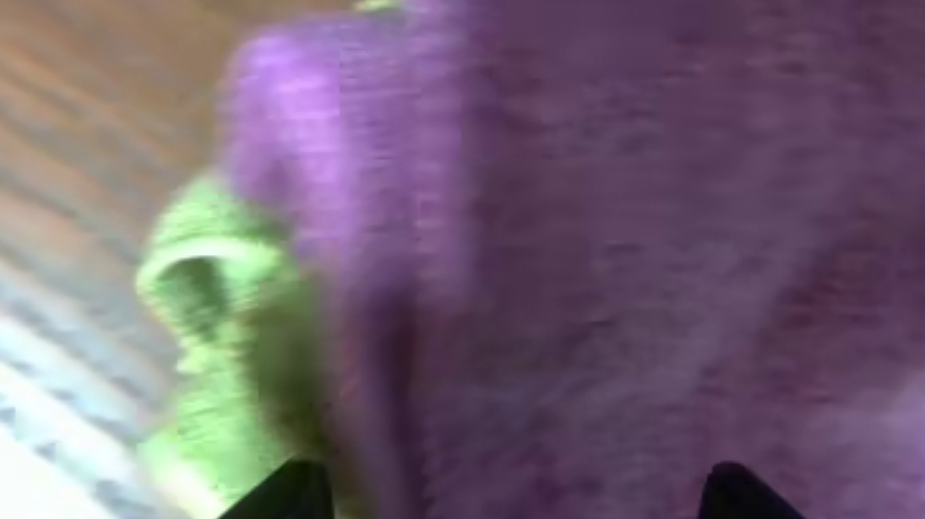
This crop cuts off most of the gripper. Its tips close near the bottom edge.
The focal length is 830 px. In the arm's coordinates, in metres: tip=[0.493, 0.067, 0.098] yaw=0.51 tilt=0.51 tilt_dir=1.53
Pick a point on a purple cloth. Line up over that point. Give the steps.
Purple cloth: pixel (769, 186)
Going straight down, the gripper lands at: (466, 458)
Gap right in the picture ≈ 0.046 m
Gap up in the picture ≈ 0.037 m
Picture right, in the arm's axes = (cos(yaw), sin(yaw)) = (cos(0.51), sin(0.51)) = (0.873, 0.488)
Picture up, in the arm's axes = (-sin(yaw), cos(yaw)) = (-0.488, 0.873)
Move = gap right · picture right + gap up · picture up = 0.046 · (0.873, 0.488) + 0.037 · (-0.488, 0.873) = (0.022, 0.055) m
Goal = tip + move = (0.493, 0.067) + (0.022, 0.055) = (0.515, 0.122) m
Distance to move = √(0.022² + 0.055²) = 0.059 m
Already lined up (within 0.02 m)? 0.059 ≥ 0.02, so no
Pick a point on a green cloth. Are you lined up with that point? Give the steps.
Green cloth: pixel (216, 436)
Going straight down, the gripper lands at: (466, 458)
Gap right in the picture ≈ -0.032 m
Gap up in the picture ≈ 0.002 m
Picture right, in the arm's axes = (cos(yaw), sin(yaw)) = (cos(0.51), sin(0.51)) = (0.873, 0.488)
Picture up, in the arm's axes = (-sin(yaw), cos(yaw)) = (-0.488, 0.873)
Move = gap right · picture right + gap up · picture up = -0.032 · (0.873, 0.488) + 0.002 · (-0.488, 0.873) = (-0.029, -0.014) m
Goal = tip + move = (0.493, 0.067) + (-0.029, -0.014) = (0.464, 0.053) m
Distance to move = √((-0.029)² + (-0.014)²) = 0.032 m
Lined up (within 0.02 m)? 0.032 ≥ 0.02, so no
